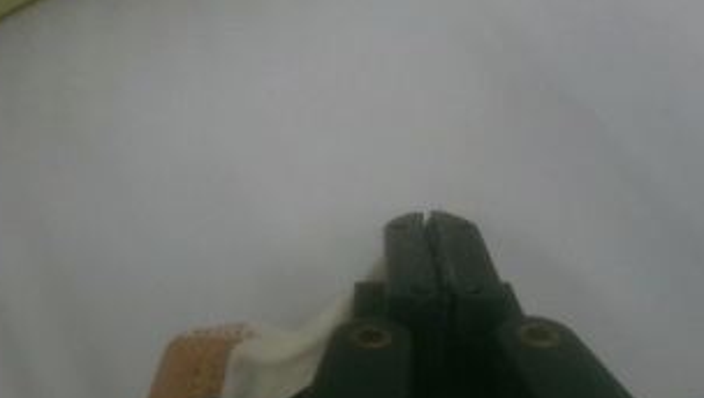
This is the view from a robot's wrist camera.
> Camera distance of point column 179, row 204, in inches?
That's 5.4 inches.
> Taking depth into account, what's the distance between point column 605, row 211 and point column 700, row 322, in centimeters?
Looks like 3.3 centimeters.
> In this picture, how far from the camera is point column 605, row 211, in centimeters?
Somewhere near 12.1 centimeters.
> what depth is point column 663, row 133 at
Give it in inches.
About 5.0 inches from the camera.
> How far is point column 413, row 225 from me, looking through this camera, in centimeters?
Approximately 9.5 centimeters.
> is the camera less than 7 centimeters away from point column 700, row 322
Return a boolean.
false
